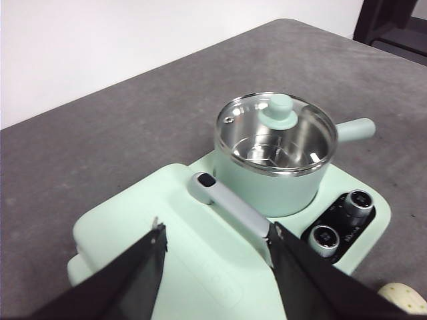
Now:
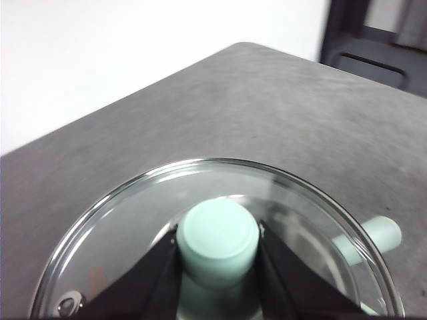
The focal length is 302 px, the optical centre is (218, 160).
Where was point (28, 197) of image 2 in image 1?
[124, 113]
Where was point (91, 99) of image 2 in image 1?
[163, 55]
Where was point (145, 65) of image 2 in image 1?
[203, 32]
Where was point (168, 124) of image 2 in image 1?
[219, 76]
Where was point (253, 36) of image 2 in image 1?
[292, 14]
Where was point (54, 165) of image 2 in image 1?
[139, 96]
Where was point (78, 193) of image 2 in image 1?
[157, 114]
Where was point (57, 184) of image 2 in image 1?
[143, 108]
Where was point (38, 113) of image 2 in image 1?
[128, 61]
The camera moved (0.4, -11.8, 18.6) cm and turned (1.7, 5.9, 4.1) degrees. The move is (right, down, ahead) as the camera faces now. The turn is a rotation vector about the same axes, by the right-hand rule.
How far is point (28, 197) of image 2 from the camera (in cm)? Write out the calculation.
Match in image 1: (124, 113)
Lens distortion: small
Without the rotation = (124, 113) rotated by (-1.7, -5.9, -4.1) degrees = (86, 129)
Disparity in y = 129 − 197 = -68 px
Pixels from centre = 129 − 160 = -31 px
Depth = (focal length × move down − pixels from centre × move ahead) / disparity = (302 × (-11.8) − (-31) × 18.6) / (-68) = (-3563.6 − (-576.6)) / (-68) = -2987 / (-68) = 43.9 cm
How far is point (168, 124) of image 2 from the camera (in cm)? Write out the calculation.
Match in image 1: (219, 76)
Lens distortion: small
Without the rotation = (219, 76) rotated by (-1.7, -5.9, -4.1) degrees = (182, 86)
Disparity in y = 86 − 124 = -38 px
Pixels from centre = 86 − 160 = -74 px
Depth = (focal length × move down − pixels from centre × move ahead) / disparity = (302 × (-11.8) − (-74) × 18.6) / (-38) = (-3563.6 − (-1376.4)) / (-38) = -2187.2 / (-38) = 57.6 cm
